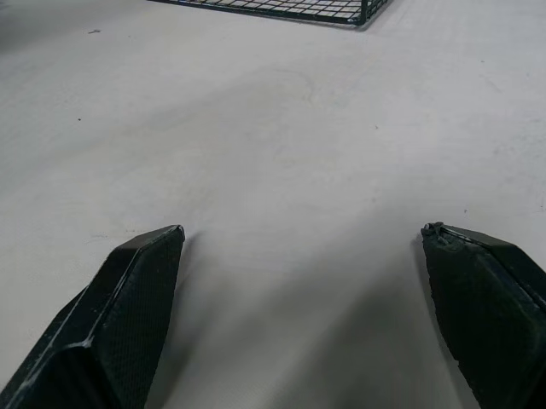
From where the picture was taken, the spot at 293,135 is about 5.8 in away.
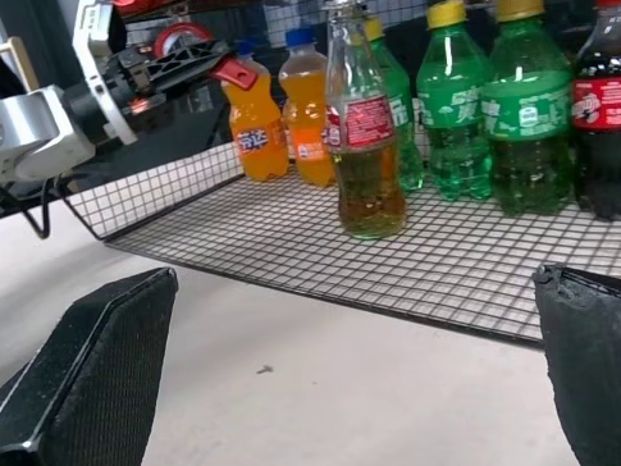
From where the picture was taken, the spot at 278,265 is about 15.3 in away.
